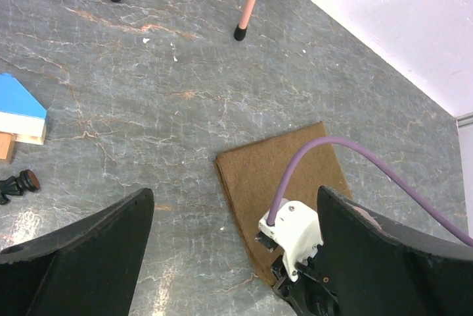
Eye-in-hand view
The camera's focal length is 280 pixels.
Distance from the fingertips to the cloth seen at (251, 164): 30 cm.
